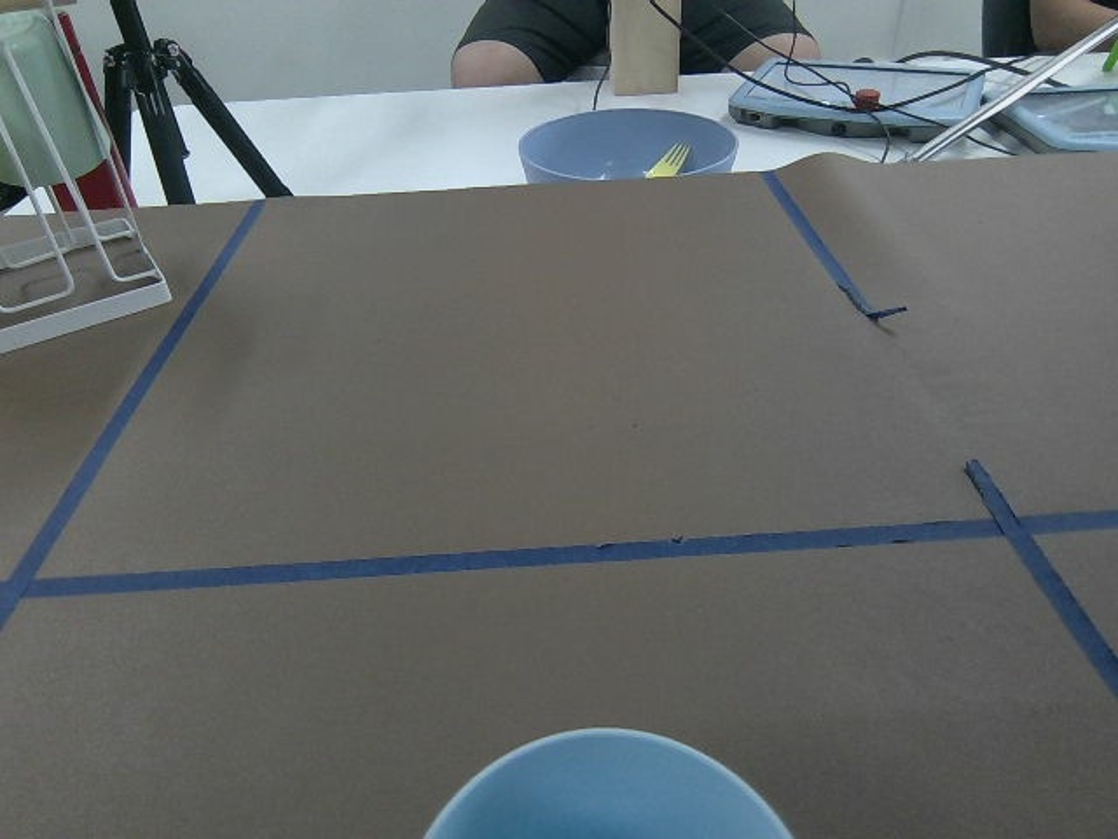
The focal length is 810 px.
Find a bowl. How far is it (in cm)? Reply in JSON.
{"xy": [615, 144], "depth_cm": 80.0}
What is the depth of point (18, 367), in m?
0.457
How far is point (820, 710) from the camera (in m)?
0.267
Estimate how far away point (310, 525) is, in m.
0.346
